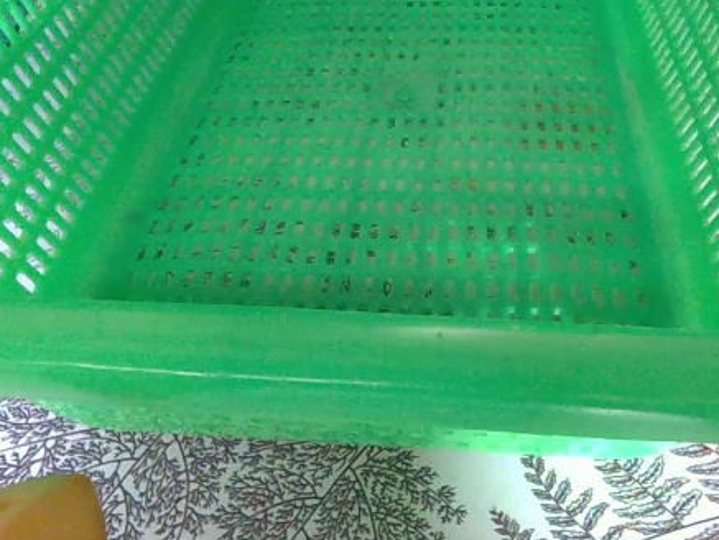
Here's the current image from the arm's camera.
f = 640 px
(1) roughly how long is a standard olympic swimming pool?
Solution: an olympic swimming pool is about 50 metres long.
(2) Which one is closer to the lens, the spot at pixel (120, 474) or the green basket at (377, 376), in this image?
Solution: The green basket at (377, 376)
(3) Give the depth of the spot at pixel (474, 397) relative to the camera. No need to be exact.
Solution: About 8 centimeters
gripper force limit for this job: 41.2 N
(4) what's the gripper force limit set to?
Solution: the gripper force limit is 41.2 N.
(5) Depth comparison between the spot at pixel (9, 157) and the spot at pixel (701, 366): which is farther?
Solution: The spot at pixel (9, 157)
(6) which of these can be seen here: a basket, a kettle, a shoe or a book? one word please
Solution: basket
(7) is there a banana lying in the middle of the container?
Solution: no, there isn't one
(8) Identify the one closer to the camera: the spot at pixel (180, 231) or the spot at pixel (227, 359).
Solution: The spot at pixel (227, 359)
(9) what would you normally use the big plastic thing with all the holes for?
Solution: it's normally used for holding, carrying or draining things.
